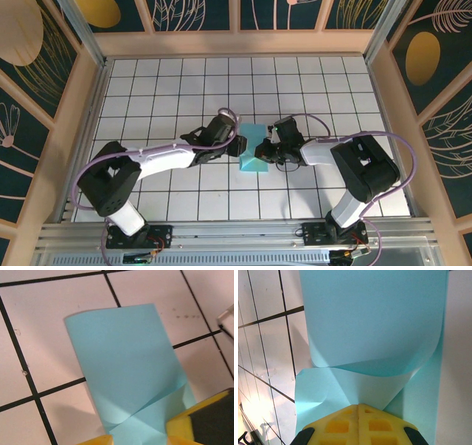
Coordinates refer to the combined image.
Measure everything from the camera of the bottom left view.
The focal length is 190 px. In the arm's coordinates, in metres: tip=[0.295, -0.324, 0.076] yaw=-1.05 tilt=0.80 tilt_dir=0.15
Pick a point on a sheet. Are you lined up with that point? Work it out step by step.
Sheet: pixel (123, 357)
Spot straight below the gripper: (109, 437)
Offset right in the image ~ 0.010 m
Offset up in the image ~ 0.072 m
Image right, in the arm's axes = (cos(yaw), sin(yaw)) = (cos(-1.05), sin(-1.05)) = (0.498, -0.867)
Image up, in the arm's axes = (-sin(yaw), cos(yaw)) = (0.867, 0.498)
Move = offset right * image right + offset up * image up = 0.010 * (0.498, -0.867) + 0.072 * (0.867, 0.498) = (0.067, 0.027) m
New position = tip + move = (0.295, -0.324) + (0.067, 0.027) = (0.362, -0.297) m
Distance to move = sqrt(0.067**2 + 0.027**2) = 0.072 m
Lined up (within 0.02 m)? 0.072 >= 0.02, so no
